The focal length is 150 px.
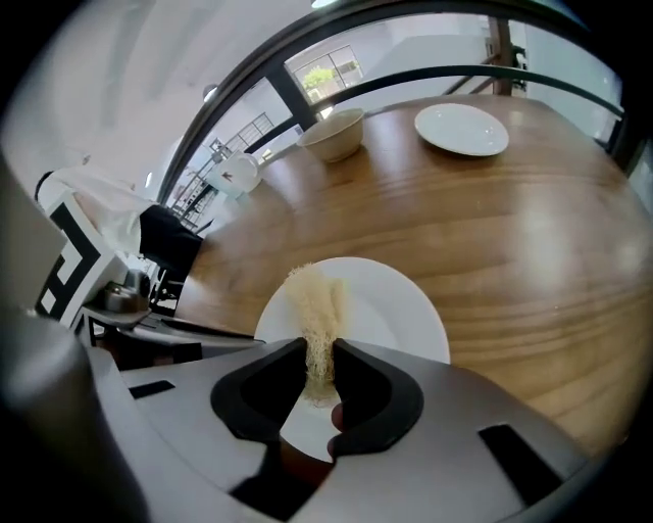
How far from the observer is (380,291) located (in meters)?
0.105

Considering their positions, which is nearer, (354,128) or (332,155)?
(354,128)

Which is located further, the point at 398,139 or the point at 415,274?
the point at 398,139

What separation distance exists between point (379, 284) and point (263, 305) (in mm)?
121

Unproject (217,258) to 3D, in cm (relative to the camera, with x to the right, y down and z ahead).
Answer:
(-21.5, -1.0, 27.2)

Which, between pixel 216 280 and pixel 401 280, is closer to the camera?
pixel 401 280

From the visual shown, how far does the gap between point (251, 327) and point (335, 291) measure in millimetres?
105

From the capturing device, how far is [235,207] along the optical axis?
35.2 centimetres

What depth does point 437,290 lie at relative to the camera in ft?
0.299

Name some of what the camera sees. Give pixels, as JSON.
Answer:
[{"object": "sponge", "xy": [314, 301]}]

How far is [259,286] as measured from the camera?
174mm

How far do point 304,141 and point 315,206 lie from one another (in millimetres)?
136

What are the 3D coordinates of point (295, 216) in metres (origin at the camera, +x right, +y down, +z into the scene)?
(-0.040, -0.064, 0.200)

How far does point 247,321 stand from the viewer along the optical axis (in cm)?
16.1

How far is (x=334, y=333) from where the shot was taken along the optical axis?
4.19 inches

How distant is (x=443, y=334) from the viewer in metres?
0.072

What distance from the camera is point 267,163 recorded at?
389mm

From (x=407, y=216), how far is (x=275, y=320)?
0.150 metres
